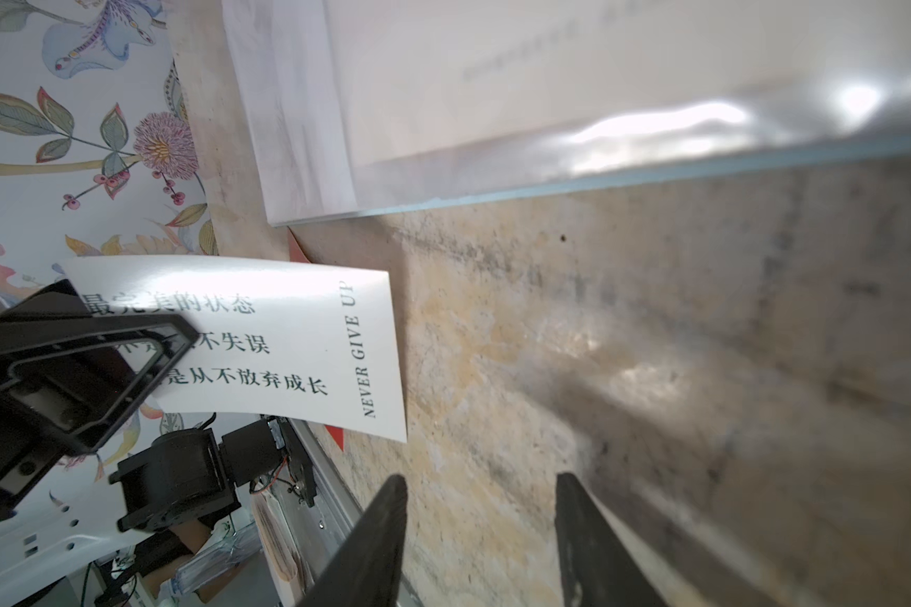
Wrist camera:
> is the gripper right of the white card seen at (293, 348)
Yes.
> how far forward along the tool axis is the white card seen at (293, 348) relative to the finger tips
Approximately 0.075 m.
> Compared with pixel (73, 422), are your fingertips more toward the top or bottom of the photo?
Bottom.
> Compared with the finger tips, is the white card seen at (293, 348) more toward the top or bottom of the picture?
Top.
